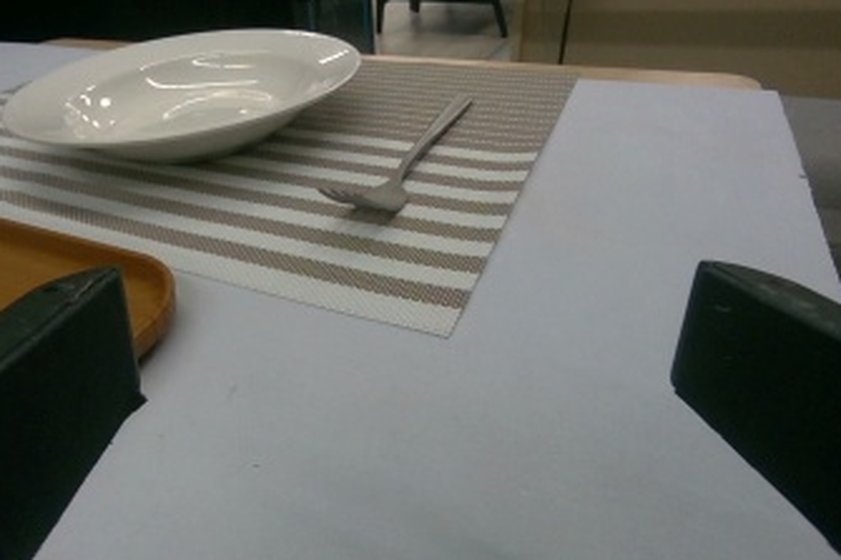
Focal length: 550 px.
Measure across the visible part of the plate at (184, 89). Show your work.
Physical span ≈ 19.6 cm
Opposite edges: (4, 127), (358, 68)
Apparent span = √((358 − 4)² + (127 − 68)²) = 359 px
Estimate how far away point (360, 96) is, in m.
0.393
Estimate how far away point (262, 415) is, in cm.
16.7
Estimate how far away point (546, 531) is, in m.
0.131
